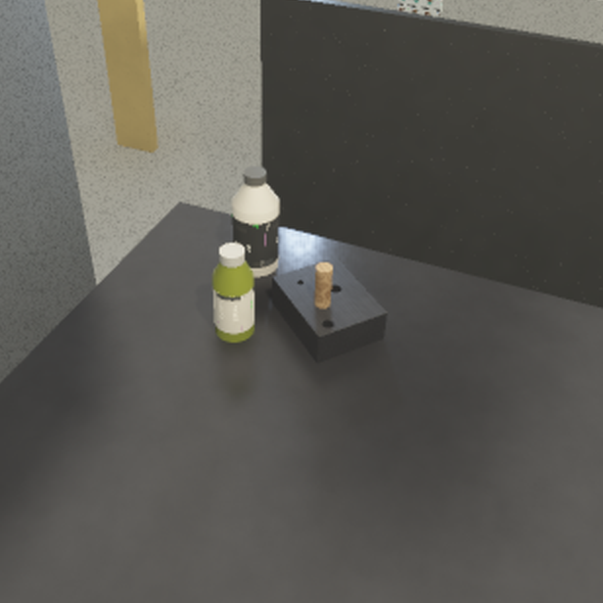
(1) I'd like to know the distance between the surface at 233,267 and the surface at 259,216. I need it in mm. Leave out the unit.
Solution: 122
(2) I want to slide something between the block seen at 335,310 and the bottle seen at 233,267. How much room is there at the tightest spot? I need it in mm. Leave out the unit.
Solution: 39
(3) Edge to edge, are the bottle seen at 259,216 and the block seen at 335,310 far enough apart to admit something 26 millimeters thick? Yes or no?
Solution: yes
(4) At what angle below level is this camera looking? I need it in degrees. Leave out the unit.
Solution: 41
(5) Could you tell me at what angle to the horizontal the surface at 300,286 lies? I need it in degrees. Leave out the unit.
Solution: 0
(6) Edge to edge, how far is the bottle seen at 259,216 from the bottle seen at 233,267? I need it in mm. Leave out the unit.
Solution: 82
